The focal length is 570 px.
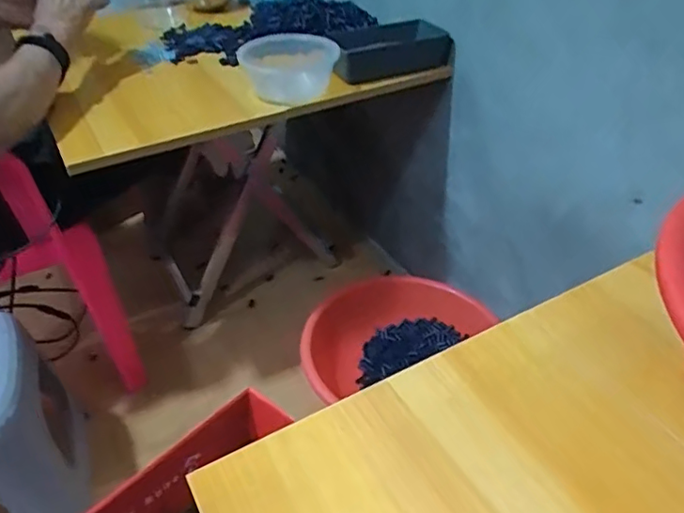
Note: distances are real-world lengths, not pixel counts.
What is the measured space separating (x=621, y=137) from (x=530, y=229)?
19.3cm

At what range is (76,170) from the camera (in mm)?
732

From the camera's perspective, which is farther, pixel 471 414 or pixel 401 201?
pixel 401 201

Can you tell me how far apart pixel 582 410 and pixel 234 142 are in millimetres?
961

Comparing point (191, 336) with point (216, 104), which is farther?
point (191, 336)

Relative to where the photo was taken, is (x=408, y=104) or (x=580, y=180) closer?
(x=580, y=180)

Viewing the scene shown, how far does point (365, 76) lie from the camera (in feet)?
2.87

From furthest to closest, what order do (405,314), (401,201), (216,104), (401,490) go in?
(401,201)
(405,314)
(216,104)
(401,490)

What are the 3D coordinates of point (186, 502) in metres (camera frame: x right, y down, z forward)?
(-0.206, 0.326, 0.759)

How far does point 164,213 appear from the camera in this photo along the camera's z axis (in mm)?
1407

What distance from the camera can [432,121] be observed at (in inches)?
42.97

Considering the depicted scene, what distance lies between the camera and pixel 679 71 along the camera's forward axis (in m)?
0.57

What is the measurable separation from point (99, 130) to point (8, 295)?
0.28 meters

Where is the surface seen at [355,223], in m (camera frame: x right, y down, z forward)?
(0.032, -0.079, 1.349)

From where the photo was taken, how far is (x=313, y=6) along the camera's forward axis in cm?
98.8

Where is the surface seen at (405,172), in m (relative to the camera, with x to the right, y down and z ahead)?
(0.133, -0.177, 1.201)

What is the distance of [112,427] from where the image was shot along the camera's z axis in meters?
1.05

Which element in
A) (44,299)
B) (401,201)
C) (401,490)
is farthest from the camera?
(401,201)

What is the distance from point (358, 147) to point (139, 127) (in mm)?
476

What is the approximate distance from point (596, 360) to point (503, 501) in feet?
0.46

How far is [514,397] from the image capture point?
16.19 inches

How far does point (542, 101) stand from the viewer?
0.72 m

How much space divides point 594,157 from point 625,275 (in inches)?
7.91
